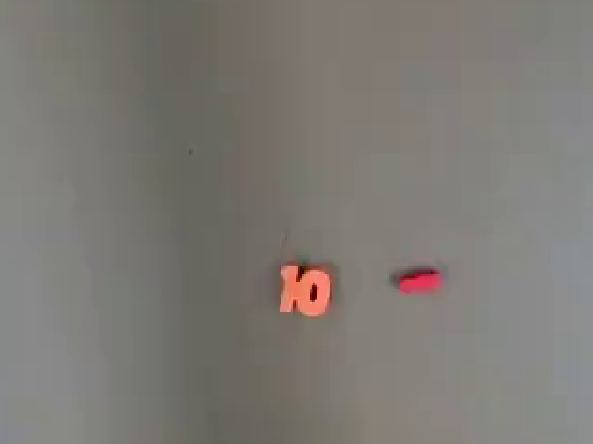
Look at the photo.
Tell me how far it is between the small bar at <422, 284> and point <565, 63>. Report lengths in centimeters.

The distance is about 20.3 centimeters.

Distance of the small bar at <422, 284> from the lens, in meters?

0.575 meters or so.

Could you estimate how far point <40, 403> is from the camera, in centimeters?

Roughly 59.9 centimeters from the viewpoint.

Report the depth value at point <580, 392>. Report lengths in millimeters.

Close to 591 millimeters.

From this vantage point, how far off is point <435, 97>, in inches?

22.1 inches or so.

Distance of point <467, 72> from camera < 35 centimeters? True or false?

False

